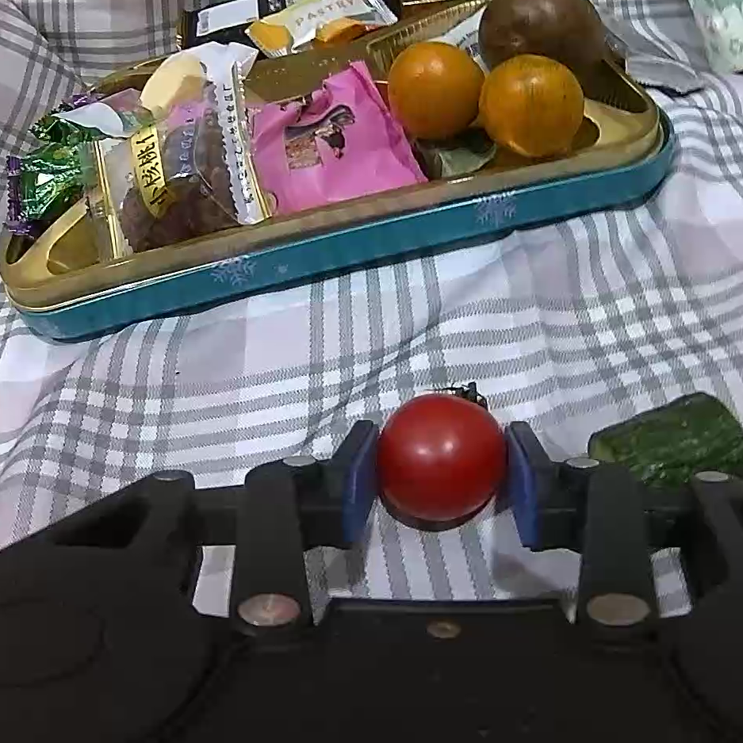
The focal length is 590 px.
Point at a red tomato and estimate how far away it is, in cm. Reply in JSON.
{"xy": [441, 455], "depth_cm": 13.4}
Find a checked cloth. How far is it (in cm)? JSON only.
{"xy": [282, 352], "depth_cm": 20.3}
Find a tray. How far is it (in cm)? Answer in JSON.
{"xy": [361, 249], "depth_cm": 21.7}
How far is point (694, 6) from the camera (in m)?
0.324
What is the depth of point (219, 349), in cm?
20.5
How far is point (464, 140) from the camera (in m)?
0.227
